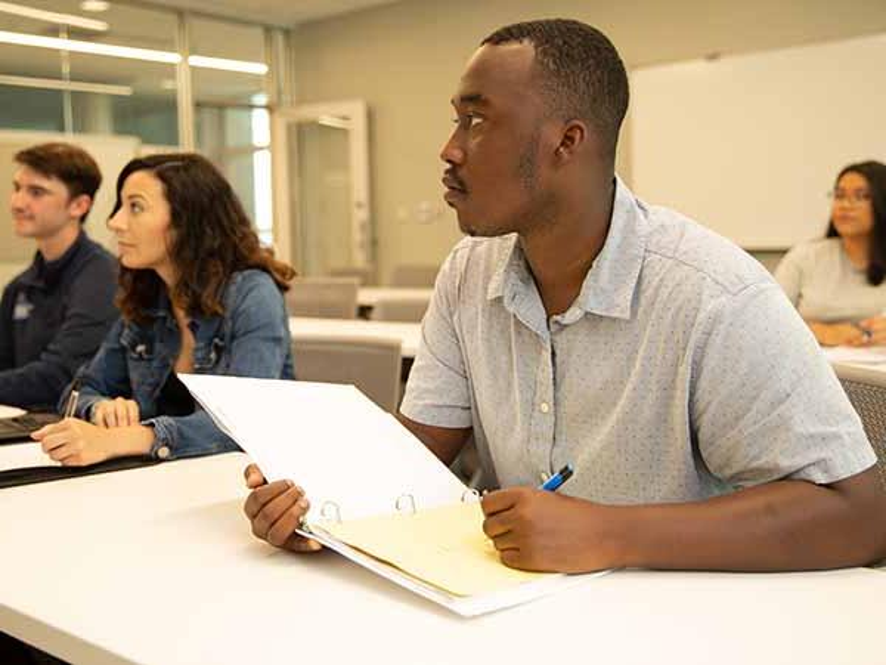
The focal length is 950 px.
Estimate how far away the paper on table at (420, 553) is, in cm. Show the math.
Opposite edges: (316, 526), (549, 576)
Physical size ≈ 25.6 cm
Apparent size = √((549 - 316)² + (576 - 526)²) = 238 px
Distance from the camera = focal length · physical size / apparent size = 950 · 25.6 / 238 = 102.2 cm
